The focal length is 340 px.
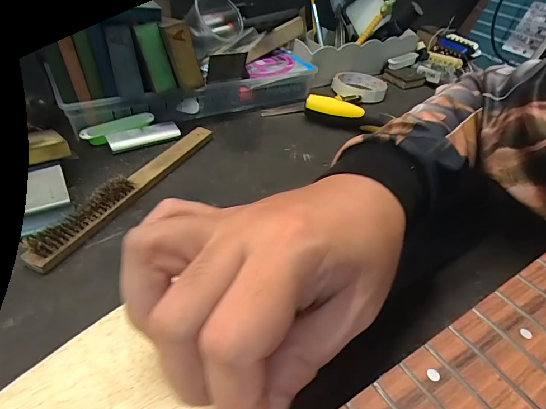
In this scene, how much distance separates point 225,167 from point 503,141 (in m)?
0.261

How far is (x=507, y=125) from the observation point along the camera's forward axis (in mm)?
277

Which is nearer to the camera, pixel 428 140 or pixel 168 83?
pixel 428 140

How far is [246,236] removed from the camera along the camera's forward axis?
0.142m

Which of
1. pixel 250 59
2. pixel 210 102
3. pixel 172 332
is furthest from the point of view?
pixel 250 59

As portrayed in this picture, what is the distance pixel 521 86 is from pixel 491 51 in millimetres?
472

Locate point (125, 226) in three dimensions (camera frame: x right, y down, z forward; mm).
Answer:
(-130, 19, 304)

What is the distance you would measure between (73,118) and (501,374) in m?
0.428

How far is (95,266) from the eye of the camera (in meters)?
0.270

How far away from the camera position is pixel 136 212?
317 millimetres

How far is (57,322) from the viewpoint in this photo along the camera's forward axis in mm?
233

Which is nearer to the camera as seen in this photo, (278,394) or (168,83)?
(278,394)

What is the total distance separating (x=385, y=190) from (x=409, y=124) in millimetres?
100

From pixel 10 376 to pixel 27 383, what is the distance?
0.065 m

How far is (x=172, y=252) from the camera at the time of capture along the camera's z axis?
0.147 metres

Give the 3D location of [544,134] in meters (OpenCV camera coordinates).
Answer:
(0.196, -0.050, 0.249)

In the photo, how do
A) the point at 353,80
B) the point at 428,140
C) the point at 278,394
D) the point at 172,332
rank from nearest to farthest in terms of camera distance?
1. the point at 172,332
2. the point at 278,394
3. the point at 428,140
4. the point at 353,80

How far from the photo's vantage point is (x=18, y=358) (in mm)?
213

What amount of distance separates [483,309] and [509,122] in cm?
16.3

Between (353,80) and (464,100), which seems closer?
(464,100)

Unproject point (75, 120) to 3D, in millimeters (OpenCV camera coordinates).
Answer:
(-216, -92, 378)

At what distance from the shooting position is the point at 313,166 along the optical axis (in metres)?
0.406

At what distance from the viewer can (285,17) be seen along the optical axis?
530 mm
